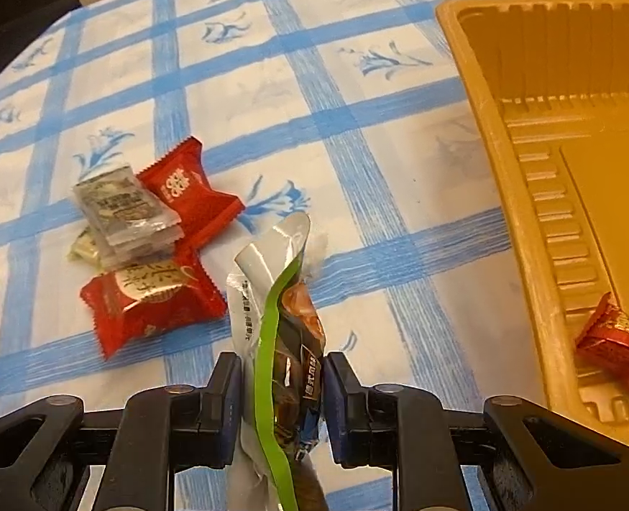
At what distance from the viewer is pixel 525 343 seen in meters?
0.232

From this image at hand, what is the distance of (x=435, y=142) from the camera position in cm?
32.0

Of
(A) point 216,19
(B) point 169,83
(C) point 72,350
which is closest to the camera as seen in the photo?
(C) point 72,350

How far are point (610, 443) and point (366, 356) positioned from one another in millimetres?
174

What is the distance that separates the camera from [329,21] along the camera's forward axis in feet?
1.425

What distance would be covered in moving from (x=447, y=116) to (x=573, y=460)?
29.0 cm

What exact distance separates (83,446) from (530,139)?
302 mm

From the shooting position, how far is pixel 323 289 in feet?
0.887

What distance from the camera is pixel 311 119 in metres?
0.353

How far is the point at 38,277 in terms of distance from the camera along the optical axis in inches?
12.30

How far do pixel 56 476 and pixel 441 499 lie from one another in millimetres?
55

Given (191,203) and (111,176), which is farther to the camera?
(111,176)

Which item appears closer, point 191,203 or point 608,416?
point 608,416

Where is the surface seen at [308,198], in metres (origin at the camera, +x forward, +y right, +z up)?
(0.311, -0.003, 0.033)

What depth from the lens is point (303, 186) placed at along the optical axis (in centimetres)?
31.7

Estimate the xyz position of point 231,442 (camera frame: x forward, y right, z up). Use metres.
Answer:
(0.095, -0.015, -0.035)

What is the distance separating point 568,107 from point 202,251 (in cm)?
25.1

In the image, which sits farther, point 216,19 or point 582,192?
point 216,19

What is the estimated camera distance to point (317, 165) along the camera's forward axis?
0.325 m

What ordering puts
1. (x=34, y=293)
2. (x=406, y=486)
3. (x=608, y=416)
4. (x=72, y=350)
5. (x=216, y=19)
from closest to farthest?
(x=406, y=486)
(x=608, y=416)
(x=72, y=350)
(x=34, y=293)
(x=216, y=19)

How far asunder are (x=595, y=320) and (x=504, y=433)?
0.163 m

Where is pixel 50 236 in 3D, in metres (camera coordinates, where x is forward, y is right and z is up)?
(0.335, -0.179, 0.012)

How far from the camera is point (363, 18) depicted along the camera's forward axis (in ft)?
1.406
